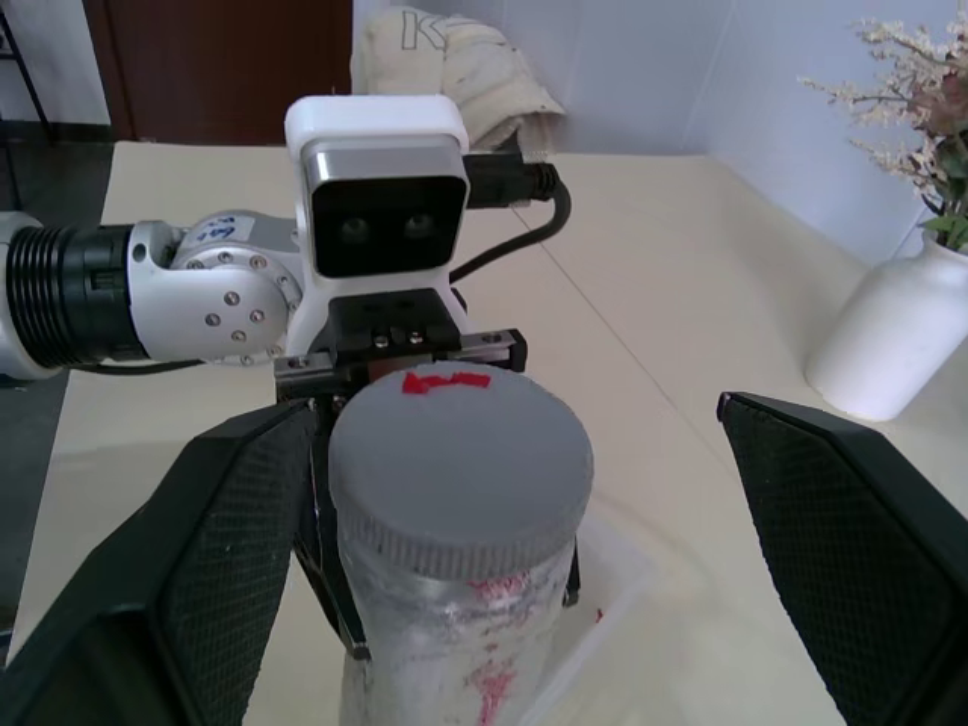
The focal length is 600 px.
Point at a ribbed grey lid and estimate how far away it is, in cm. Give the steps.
Pixel: (462, 483)
Endpoints: (330, 471), (592, 471)
Span in pixels = 592 - 330 = 262 px
Real span ≈ 4.6 cm
Depth = focal length × real span / span in pixels = 600 × 4.6 / 262 = 10.5 cm
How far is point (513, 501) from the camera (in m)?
0.100
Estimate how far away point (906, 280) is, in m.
0.437
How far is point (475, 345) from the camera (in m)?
0.181
